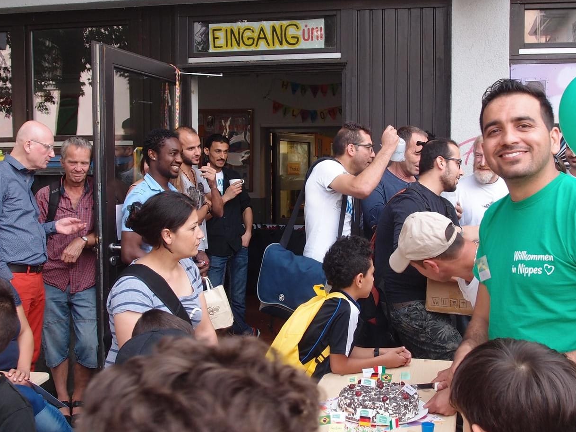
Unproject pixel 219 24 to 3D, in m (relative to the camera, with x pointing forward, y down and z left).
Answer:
(6.11, -1.85, 0.65)

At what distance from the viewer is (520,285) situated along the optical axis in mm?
1898

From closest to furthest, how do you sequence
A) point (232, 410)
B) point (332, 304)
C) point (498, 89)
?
1. point (232, 410)
2. point (498, 89)
3. point (332, 304)

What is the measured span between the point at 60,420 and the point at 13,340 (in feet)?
2.14

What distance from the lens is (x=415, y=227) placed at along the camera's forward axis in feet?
9.54

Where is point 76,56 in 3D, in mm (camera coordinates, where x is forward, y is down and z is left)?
(6631, -1635, 2164)

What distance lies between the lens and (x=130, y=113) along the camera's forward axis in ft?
16.6

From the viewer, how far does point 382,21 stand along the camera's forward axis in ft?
18.8

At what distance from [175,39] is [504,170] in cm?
489

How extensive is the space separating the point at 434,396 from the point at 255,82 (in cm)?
810

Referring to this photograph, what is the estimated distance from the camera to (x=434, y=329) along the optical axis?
3443 mm

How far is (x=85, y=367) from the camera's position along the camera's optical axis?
4757 millimetres

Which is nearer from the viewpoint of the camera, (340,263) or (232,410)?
(232,410)

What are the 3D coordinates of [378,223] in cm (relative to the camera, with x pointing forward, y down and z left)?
(394, 5, -58)

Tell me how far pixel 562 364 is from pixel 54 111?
20.5 ft

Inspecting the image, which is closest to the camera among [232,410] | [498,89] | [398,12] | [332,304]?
[232,410]

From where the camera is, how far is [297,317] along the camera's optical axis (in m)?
3.05

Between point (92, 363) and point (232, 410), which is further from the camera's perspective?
point (92, 363)

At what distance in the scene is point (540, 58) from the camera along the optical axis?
5.44 metres

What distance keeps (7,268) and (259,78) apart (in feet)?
21.6

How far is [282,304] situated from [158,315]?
64.0 inches

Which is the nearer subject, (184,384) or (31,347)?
(184,384)

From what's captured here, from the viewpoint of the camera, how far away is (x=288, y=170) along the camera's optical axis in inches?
418
